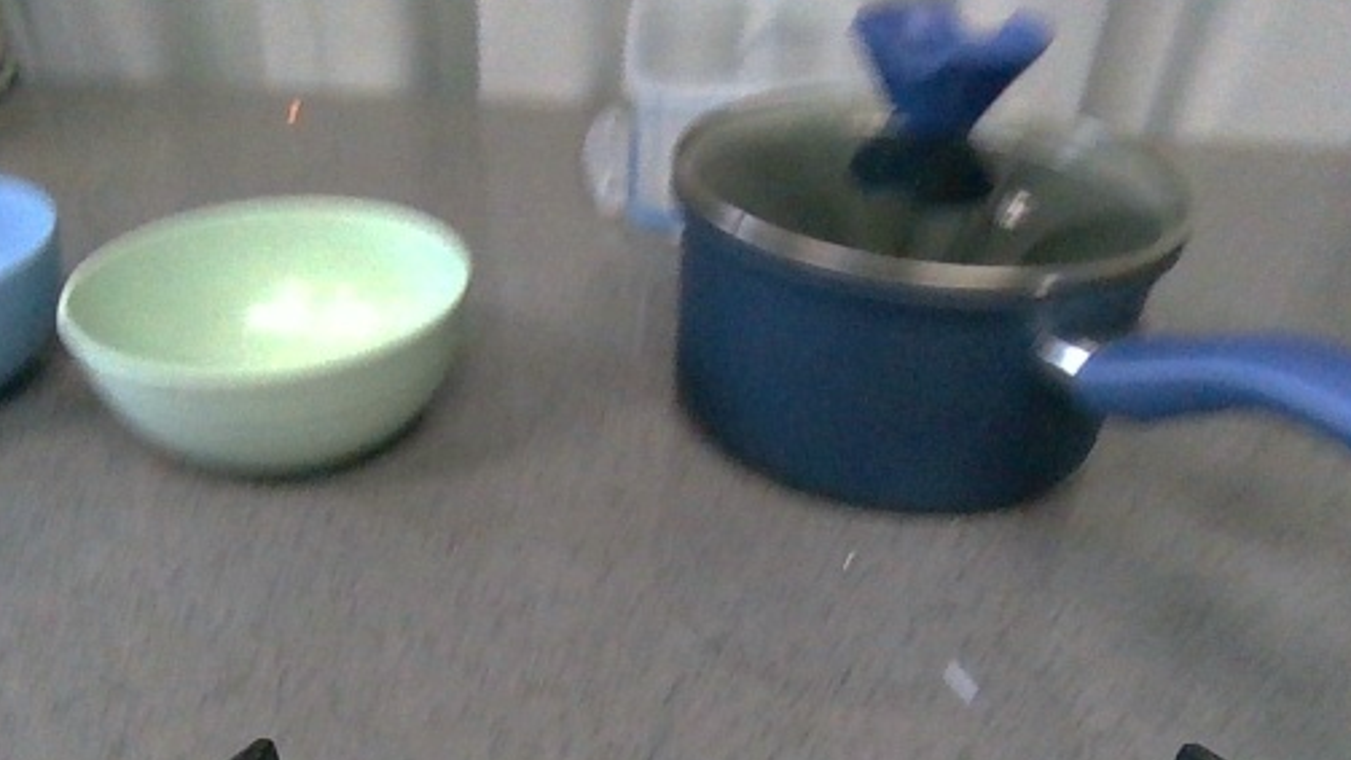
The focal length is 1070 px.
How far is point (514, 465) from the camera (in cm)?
37.5
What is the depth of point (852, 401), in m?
0.329
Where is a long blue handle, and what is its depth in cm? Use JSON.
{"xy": [1346, 396], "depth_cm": 24.1}
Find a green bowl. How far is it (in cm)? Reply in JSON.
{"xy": [259, 337], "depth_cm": 41.7}
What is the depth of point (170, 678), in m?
0.292
